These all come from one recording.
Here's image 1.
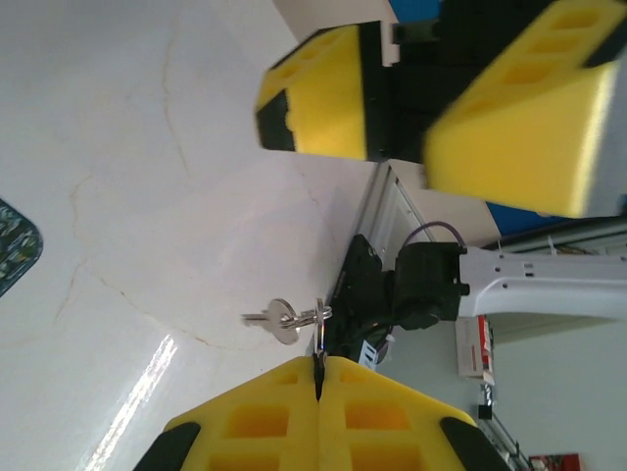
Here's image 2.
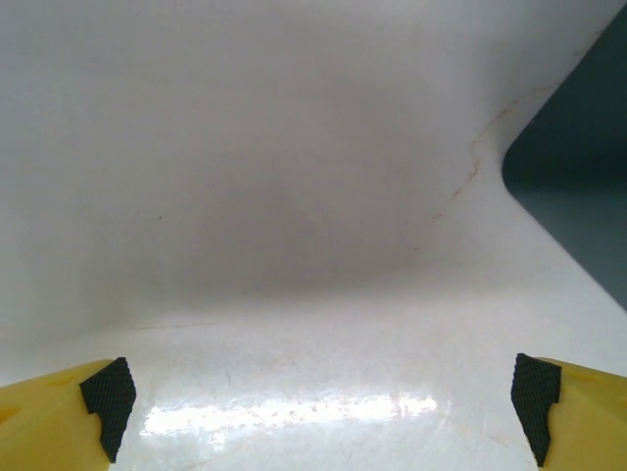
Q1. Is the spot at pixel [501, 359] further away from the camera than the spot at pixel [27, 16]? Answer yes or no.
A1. Yes

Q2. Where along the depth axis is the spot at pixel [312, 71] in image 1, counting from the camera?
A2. Roughly 14.9 cm

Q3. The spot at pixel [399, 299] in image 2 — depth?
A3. Roughly 12.6 cm

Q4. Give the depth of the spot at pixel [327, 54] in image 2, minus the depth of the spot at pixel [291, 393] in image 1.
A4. 3.9 cm

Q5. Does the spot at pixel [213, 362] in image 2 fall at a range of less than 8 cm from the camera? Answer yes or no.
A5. No

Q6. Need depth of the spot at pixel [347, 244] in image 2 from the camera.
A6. Roughly 12.0 cm

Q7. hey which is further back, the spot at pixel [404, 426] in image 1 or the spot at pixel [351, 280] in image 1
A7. The spot at pixel [351, 280] in image 1

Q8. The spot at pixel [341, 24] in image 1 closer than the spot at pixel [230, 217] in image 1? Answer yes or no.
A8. No

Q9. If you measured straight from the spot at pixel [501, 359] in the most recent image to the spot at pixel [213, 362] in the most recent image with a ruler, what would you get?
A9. Roughly 9.9 cm

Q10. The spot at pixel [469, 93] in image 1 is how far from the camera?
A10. Roughly 9.0 cm

